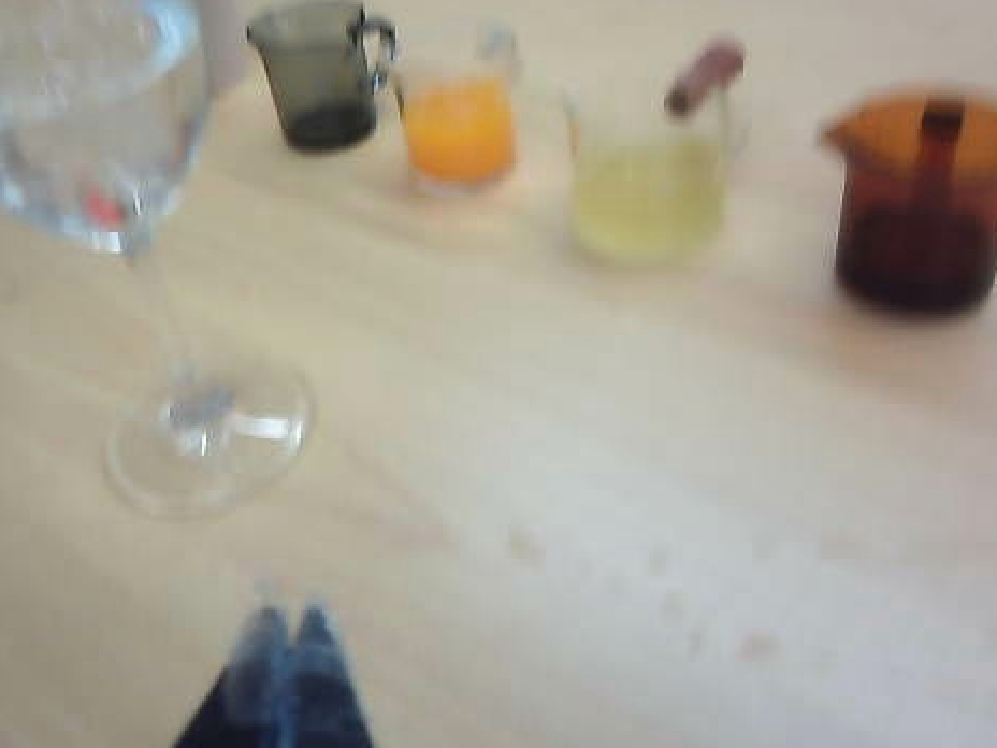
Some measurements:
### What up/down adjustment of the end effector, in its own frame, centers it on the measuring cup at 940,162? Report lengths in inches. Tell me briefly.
It's 2.3 in down in the gripper's frame.

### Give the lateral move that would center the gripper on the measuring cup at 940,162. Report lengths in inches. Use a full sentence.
The left/right displacement of the measuring cup at 940,162 relative to the tool tip is 7.1 in right.

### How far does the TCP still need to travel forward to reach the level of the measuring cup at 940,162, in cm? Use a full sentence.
To be level with the measuring cup at 940,162, the gripper must still advance 22.1 cm.

